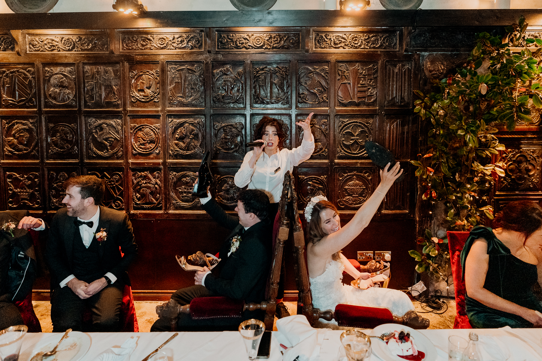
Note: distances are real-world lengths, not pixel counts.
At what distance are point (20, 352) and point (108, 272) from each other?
1090 millimetres

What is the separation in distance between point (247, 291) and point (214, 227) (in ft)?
5.15

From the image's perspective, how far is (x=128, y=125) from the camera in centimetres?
328

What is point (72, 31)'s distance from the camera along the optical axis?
318cm

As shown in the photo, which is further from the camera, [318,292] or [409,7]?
[409,7]

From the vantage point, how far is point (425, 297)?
3354 millimetres

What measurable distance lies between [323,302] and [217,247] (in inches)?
66.6

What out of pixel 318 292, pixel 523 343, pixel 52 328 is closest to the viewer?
pixel 523 343

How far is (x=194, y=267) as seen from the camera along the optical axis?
2.15 m

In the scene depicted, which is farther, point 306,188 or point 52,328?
point 306,188

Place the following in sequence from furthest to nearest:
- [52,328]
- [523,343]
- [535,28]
[535,28], [52,328], [523,343]

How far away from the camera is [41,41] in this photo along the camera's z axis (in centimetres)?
321

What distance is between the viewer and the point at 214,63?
3199 millimetres

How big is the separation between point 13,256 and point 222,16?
2.71 metres

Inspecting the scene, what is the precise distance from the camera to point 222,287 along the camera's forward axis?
1.93 meters

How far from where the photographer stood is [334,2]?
3.22 m

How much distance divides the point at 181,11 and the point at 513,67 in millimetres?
3184

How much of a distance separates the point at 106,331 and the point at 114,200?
1.54 m

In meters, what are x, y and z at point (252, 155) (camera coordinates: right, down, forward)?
(-0.17, -0.23, 2.78)

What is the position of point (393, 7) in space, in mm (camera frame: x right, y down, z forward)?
(1303, -1836, 3172)

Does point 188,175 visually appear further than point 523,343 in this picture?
Yes

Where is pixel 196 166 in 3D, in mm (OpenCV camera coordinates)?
(-818, -157, 3289)

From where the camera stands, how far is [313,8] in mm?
3283
